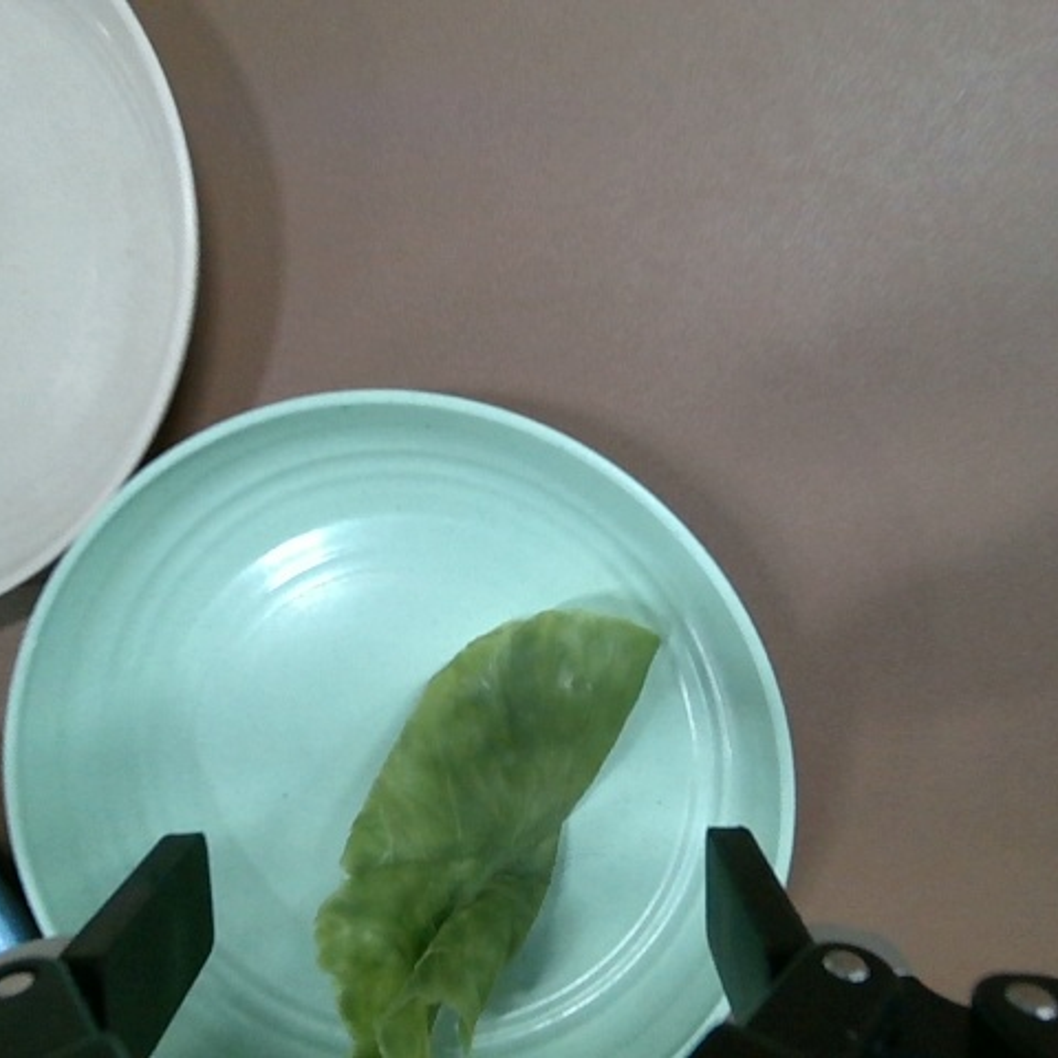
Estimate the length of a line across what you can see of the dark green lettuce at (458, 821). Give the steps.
Physical size: about 5.2 cm
Endpoints: (373, 782), (553, 866)
Apparent size = sqrt((553 - 373)^2 + (866 - 782)^2) = 199 px
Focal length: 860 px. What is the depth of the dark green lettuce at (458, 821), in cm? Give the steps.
Depth = focal length * physical size / apparent size = 860 * 5.2 / 199 = 22.5 cm
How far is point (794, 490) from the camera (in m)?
0.22
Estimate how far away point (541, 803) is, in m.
0.21
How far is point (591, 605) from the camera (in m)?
0.21
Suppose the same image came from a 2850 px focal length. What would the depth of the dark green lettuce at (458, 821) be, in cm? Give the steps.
Depth = focal length * physical size / apparent size = 2850 * 5.2 / 199 = 74.5 cm
